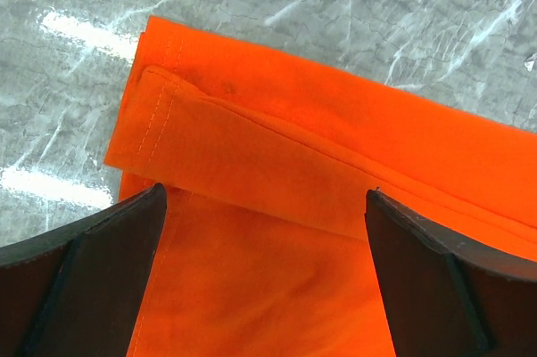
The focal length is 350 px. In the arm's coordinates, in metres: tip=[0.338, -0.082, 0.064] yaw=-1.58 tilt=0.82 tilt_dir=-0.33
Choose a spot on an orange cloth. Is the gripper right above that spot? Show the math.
Orange cloth: pixel (268, 142)
Going straight down, the gripper lands at: (245, 180)
Offset right in the image ≈ 0.012 m
Offset up in the image ≈ 0.020 m
Image right, in the arm's axes = (cos(yaw), sin(yaw)) = (cos(-1.58), sin(-1.58)) = (-0.009, -1.000)
Image up, in the arm's axes = (-sin(yaw), cos(yaw)) = (1.000, -0.009)
Move = offset right × image right + offset up × image up = 0.012 × (-0.009, -1.000) + 0.020 × (1.000, -0.009) = (0.020, -0.012) m
New position = tip + move = (0.338, -0.082) + (0.020, -0.012) = (0.358, -0.094) m
Length of the move = √(0.020² + (-0.012)²) = 0.023 m
Lined up (within 0.02 m)? 0.023 ≥ 0.02, so no
